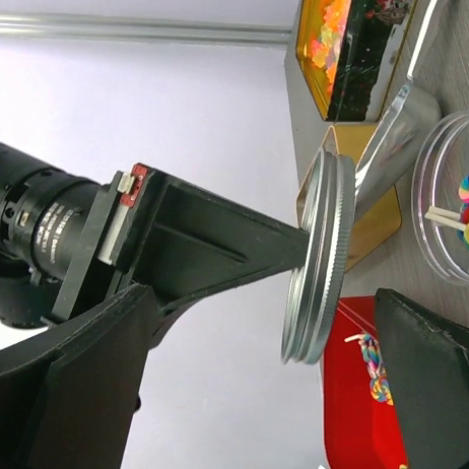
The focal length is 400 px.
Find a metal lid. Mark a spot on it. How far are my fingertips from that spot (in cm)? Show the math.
Where the fingertips would meet: pixel (265, 294), depth ≈ 14.9 cm
Metal lid: pixel (328, 213), depth ≈ 17.2 cm
Ahead = object depth - fingertip depth = 17.2 - 14.9 = 2.3 cm
Right of the fingertips ≈ 2.7 cm
Down from the fingertips ≈ -3.2 cm
Distance = √(ahead² + right² + down²) = √(2.3² + 2.7² + (-3.2)²) = 4.8 cm
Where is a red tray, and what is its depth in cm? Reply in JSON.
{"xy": [364, 447], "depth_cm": 44.3}
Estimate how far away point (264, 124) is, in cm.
77.5
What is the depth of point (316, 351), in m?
0.176
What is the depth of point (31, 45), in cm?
75.1
